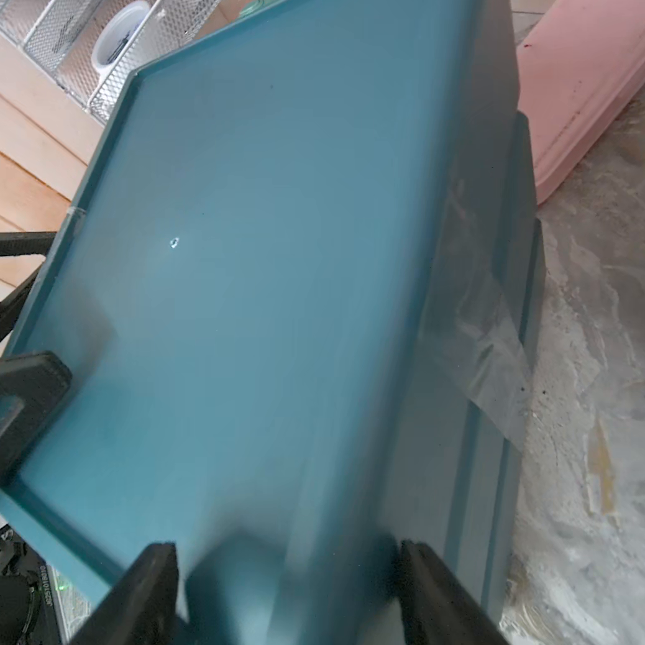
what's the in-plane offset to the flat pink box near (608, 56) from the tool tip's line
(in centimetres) Needs 22.1 cm right and 11.7 cm up to point at the flat pink box near (608, 56).
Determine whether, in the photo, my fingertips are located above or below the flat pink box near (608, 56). The fingertips appear below the flat pink box near (608, 56) in the photo.
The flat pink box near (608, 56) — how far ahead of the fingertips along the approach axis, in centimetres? About 28.1 cm along the axis.
